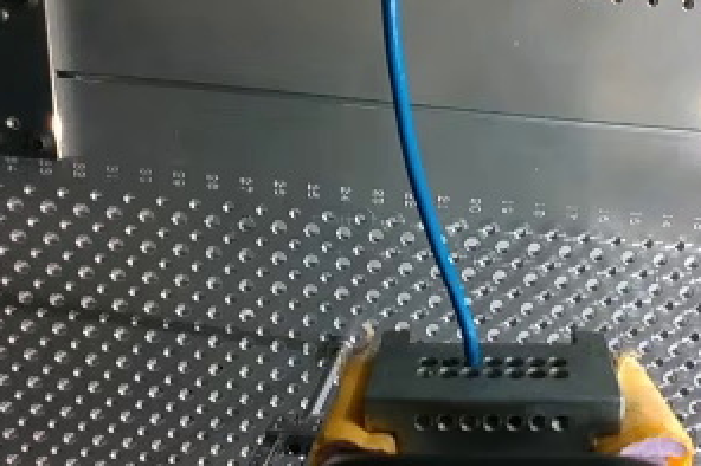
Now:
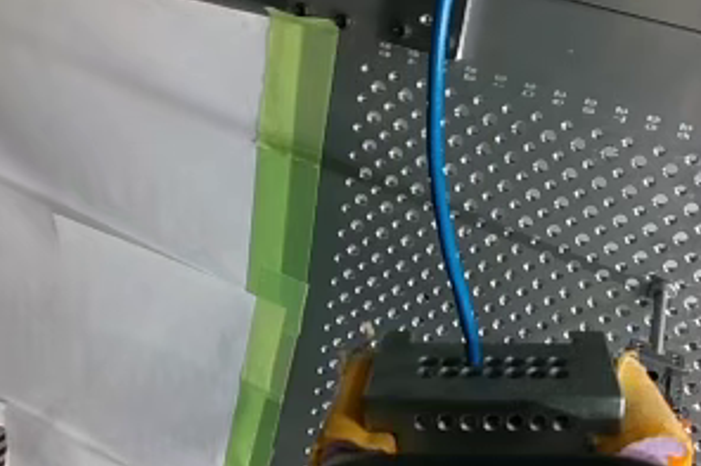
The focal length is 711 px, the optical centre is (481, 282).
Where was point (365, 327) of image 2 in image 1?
[41, 460]
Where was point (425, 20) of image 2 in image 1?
[11, 124]
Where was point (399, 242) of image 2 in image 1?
[53, 360]
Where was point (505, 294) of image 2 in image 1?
[188, 388]
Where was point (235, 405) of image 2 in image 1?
out of view
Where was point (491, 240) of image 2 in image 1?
[154, 335]
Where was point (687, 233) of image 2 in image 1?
[347, 286]
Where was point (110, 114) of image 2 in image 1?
out of view
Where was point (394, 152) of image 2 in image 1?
[20, 266]
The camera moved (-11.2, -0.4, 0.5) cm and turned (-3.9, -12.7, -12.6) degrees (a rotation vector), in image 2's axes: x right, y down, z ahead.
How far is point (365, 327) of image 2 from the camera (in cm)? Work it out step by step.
In image 1: (41, 460)
Lens distortion: small
Corrected for the turn = (41, 460) rotated by (3.9, 12.7, 12.6) degrees = (219, 322)
Shift in x = 219 - 365 = -146 px
Pixels from centre = 219 - 481 = -262 px
Depth = (focal length × move right - pixels from centre × move ahead) / shift = (711 × (-11.2) - (-262) × 0.5) / (-146) = (-7963.2 - (-131)) / (-146) = -7832.2 / (-146) = 53.6 cm
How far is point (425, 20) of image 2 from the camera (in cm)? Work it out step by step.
In image 1: (11, 124)
Lens distortion: small
Corrected for the turn = (11, 124) rotated by (3.9, 12.7, 12.6) degrees = (248, 17)
Shift in x = 248 - 425 = -177 px
Pixels from centre = 248 - 481 = -233 px
Depth = (focal length × move right - pixels from centre × move ahead) / shift = (711 × (-11.2) - (-233) × 0.5) / (-177) = (-7963.2 - (-116.5)) / (-177) = -7846.7 / (-177) = 44.3 cm
